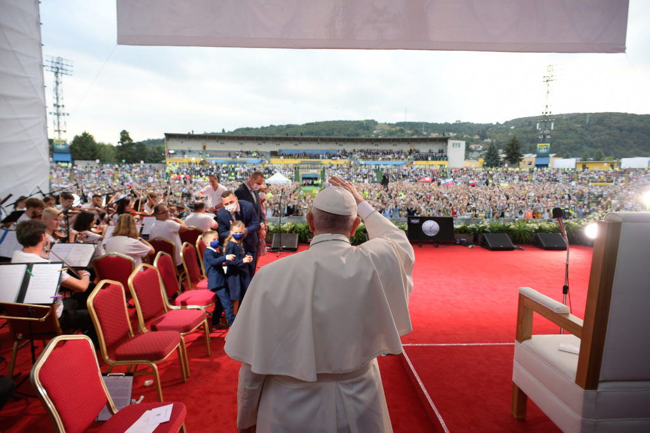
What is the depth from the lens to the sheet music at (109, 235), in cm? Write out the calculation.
Edge pixels: (110, 225), (102, 245)
Actual span across the line of sight ~ 35.5 cm
Span in the image = sqrt((110 - 102)**2 + (245 - 225)**2) = 22 px
Focal length ~ 310 px
Distance = focal length * actual span / span in the image = 310 * 35.5 / 22 = 500.2 cm
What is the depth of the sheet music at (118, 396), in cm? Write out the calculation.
Edge pixels: (112, 373), (105, 421)
Actual span across the line of sight ~ 34.2 cm
Span in the image = sqrt((112 - 105)**2 + (421 - 373)**2) = 49 px
Distance = focal length * actual span / span in the image = 310 * 34.2 / 49 = 216.4 cm
